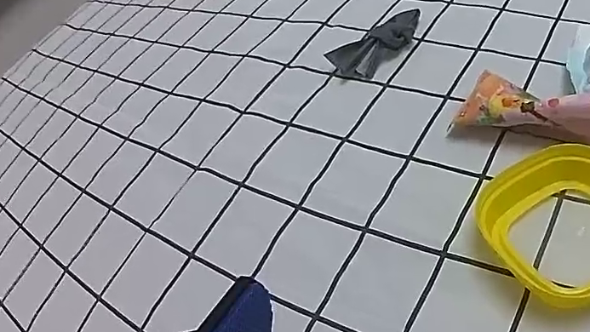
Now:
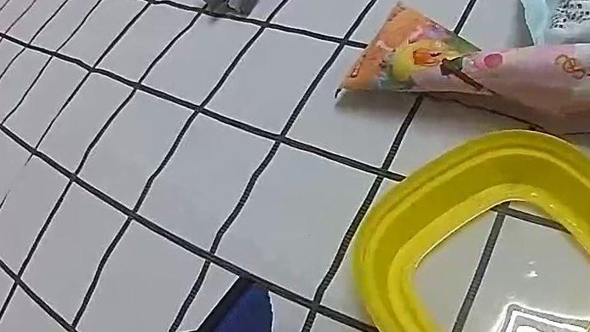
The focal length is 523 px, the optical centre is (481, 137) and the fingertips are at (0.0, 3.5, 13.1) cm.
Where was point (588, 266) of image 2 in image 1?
out of view
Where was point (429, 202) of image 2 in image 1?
[514, 190]
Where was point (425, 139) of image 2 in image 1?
[508, 154]
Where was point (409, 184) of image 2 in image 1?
[499, 180]
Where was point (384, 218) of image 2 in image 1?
[490, 196]
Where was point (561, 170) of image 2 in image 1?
out of view
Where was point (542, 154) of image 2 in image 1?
[585, 159]
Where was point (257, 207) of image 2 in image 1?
[396, 199]
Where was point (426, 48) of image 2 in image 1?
[509, 97]
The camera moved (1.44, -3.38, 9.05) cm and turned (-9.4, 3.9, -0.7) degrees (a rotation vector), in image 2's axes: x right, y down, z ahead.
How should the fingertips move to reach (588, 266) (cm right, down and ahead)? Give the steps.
Match in image 1: out of view, so can't triangulate
Estimated depth ≈ 14.3 cm
Right of the camera ≈ 3.0 cm
Down from the camera ≈ 3.7 cm
Offset = (right, down, depth) − fingertips = (3.0, 3.7, 14.3) − (0.0, 3.5, 13.1) = (3.0, 0.2, 1.2) cm
Would the fingertips close on that exact spot? maybe
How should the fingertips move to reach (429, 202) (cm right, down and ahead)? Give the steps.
Match in image 1: (514, 190)
Lens distortion: small
With the camera's turn undone = (514, 190) rotated by (9.4, -3.9, 0.7) degrees = (478, 104)
Shift in y = 104 − 202 = -98 px
Pixels from centre = 104 − 137 = -33 px
Depth = (focal length × move down − pixels from centre × move ahead) / shift = (523 × (-3.38) − (-33) × 9.05) / (-98) = (-1767.74 − (-298.65)) / (-98) = -1469.09 / (-98) = 15.0 cm
Right of the camera = (x − centre x) × depth / focal length = (429 − 481) × 15.0 / 523 = -1.5 cm
Down from the camera = (y − centre y) × depth / focal length = (202 − 137) × 15.0 / 523 = 1.9 cm
Offset = (right, down, depth) − fingertips = (-1.5, 1.9, 15.0) − (0.0, 3.5, 13.1) = (-1.5, -1.6, 1.9) cm
Would the fingertips close on that exact spot? no
